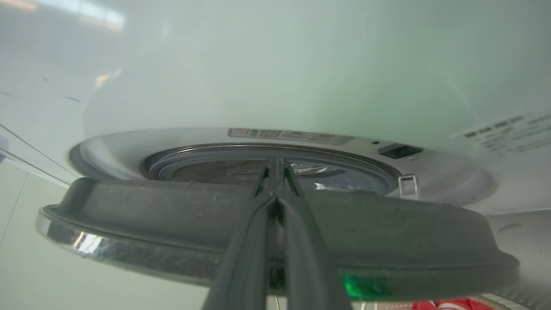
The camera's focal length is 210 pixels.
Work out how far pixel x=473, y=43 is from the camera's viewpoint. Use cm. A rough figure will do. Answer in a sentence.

Measured from the camera, pixel x=473, y=43 is 6 cm away.

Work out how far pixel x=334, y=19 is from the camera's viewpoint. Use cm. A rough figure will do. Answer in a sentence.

Measured from the camera, pixel x=334, y=19 is 6 cm away.

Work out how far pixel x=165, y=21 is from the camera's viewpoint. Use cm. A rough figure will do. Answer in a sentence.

Measured from the camera, pixel x=165, y=21 is 7 cm away.

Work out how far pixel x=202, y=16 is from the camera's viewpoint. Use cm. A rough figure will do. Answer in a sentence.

Measured from the camera, pixel x=202, y=16 is 6 cm away.

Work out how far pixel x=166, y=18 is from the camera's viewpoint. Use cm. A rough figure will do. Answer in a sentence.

Measured from the camera, pixel x=166, y=18 is 6 cm away.

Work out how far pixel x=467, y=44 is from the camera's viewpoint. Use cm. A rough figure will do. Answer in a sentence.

Measured from the camera, pixel x=467, y=44 is 6 cm away.

